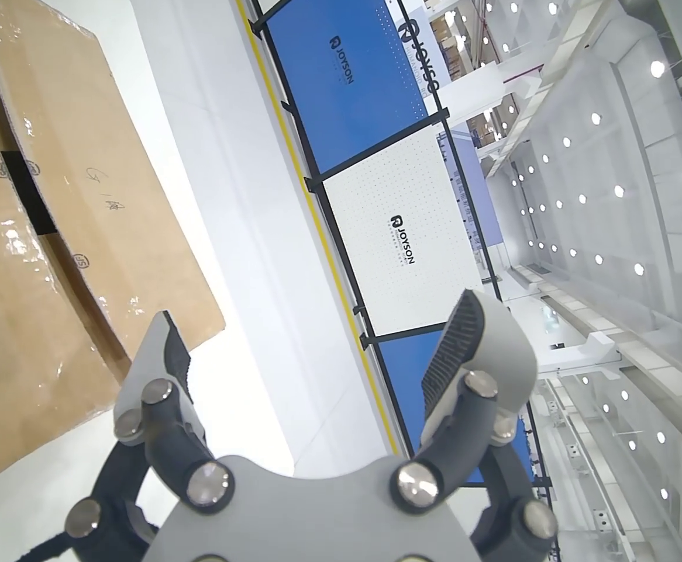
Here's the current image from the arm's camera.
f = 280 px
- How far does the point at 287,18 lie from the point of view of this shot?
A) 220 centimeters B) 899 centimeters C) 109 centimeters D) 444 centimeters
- A)
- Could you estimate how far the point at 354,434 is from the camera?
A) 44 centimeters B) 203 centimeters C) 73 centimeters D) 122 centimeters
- B)
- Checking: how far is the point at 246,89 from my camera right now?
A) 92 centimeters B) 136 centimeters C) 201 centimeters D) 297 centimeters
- C)
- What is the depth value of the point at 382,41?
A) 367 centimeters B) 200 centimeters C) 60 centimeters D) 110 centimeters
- B)
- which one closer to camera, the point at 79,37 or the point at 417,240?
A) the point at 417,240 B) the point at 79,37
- B)
